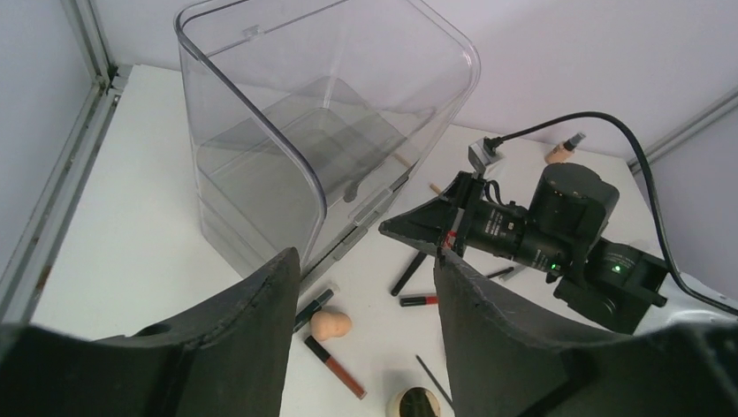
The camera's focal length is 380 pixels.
**Question:** From where the camera sits, does point (302,79) lie nearer than point (270,58)?
**Answer:** no

**Question:** How far is point (243,396) from me, looking through this camera (centimeters)? Digits only.
**Answer:** 8.1

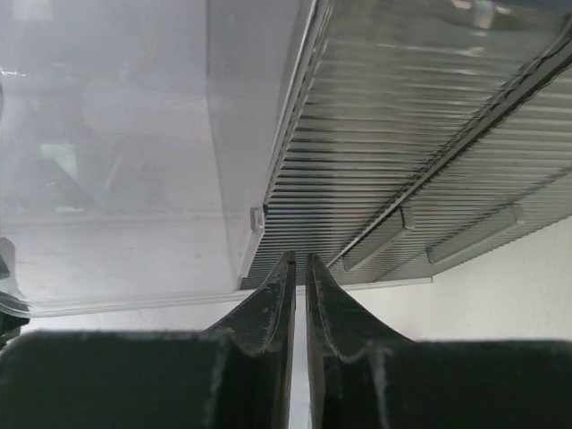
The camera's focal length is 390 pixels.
**Question:** From where the camera sits, does point (416,174) lie nearer than point (88,400)?
**Answer:** no

**Question:** How far is point (570,172) from me, looking through this camera (centimeters)? Digits only.
**Answer:** 13.7

